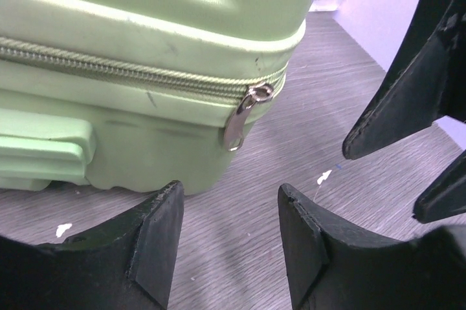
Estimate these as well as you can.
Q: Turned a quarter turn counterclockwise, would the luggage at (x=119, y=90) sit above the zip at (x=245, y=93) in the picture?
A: No.
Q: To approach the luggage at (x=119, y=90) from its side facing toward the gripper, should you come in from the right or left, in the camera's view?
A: Right.
